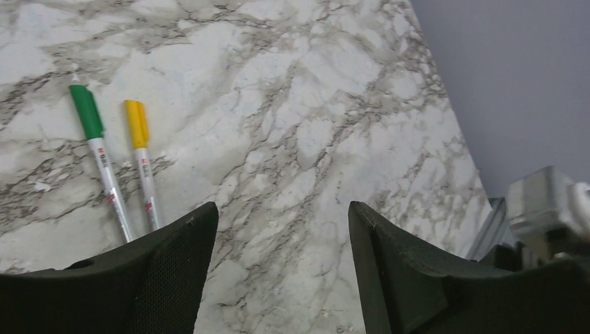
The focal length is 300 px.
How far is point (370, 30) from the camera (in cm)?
48.3
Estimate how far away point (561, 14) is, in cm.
48.2
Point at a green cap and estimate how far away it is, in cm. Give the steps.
Pixel: (83, 97)
Edges: (78, 85), (96, 137)
Span in pixels = √((96 - 78)² + (137 - 85)²) = 55 px
Actual span ≈ 4.0 cm
Depth = focal length · actual span / span in pixels = 300 · 4.0 / 55 = 21.8 cm
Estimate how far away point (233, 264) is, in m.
0.283
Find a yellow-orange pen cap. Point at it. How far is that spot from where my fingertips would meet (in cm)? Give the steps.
Where the fingertips would meet: pixel (283, 208), depth ≈ 14.9 cm
Yellow-orange pen cap: pixel (133, 106), depth ≈ 24.3 cm
Forward = object depth - fingertip depth = 24.3 - 14.9 = 9.4 cm
Right of the fingertips ≈ -12.6 cm
Down from the fingertips ≈ -7.1 cm
Straight-line distance = √(forward² + right² + down²) = √(9.4² + (-12.6)² + (-7.1)²) = 17.2 cm
